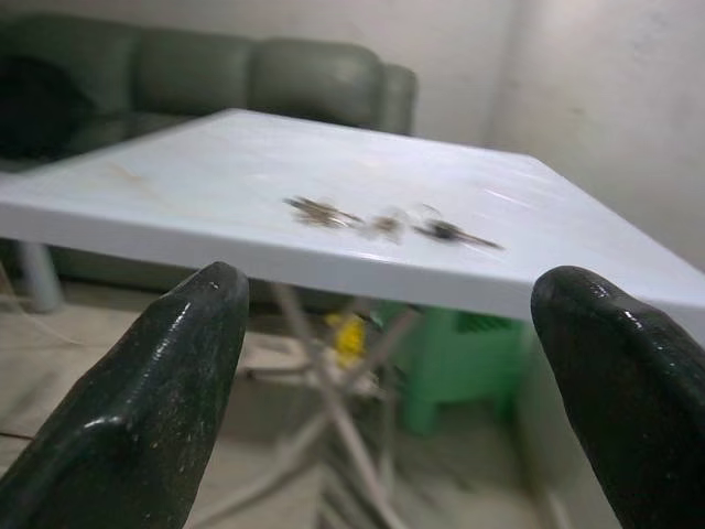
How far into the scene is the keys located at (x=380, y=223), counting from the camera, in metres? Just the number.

0.498

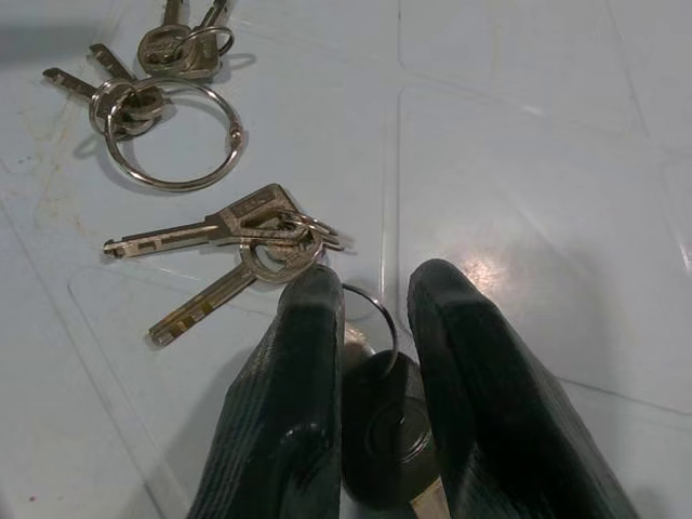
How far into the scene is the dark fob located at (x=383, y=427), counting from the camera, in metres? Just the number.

0.099

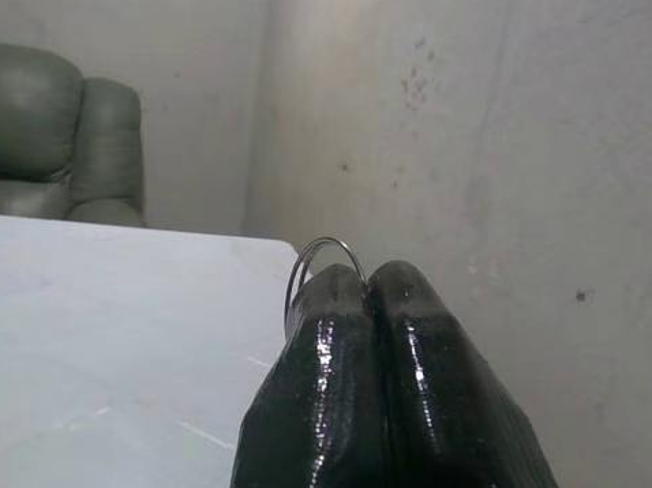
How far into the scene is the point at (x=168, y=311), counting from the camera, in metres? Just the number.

0.557

